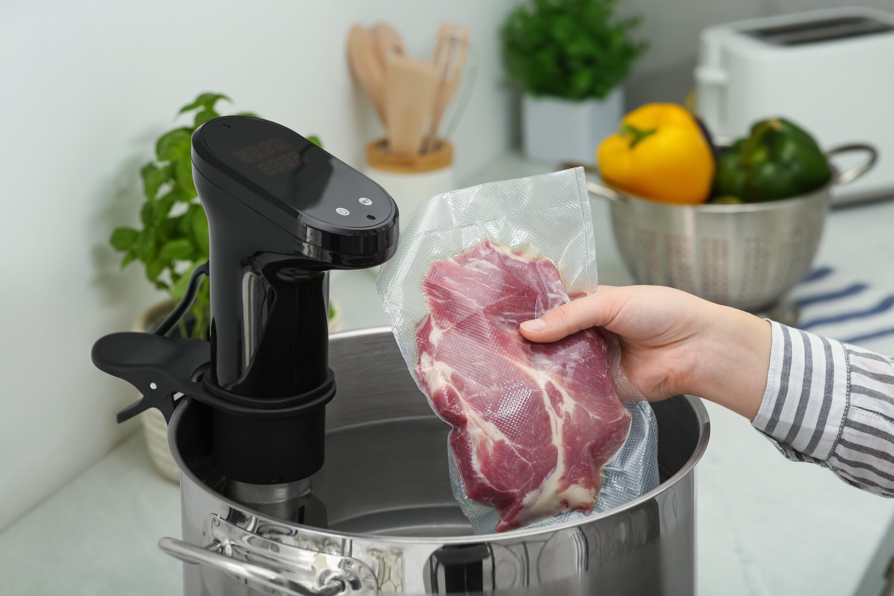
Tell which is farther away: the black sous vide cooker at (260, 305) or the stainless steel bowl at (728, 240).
the stainless steel bowl

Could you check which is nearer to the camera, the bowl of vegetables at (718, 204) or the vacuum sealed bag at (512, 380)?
the vacuum sealed bag

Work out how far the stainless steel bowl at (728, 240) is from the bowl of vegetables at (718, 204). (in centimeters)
approximately 5.7 centimeters

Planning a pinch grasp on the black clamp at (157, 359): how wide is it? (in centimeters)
approximately 6.6 centimeters

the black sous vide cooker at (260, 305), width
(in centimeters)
approximately 14.2 centimeters

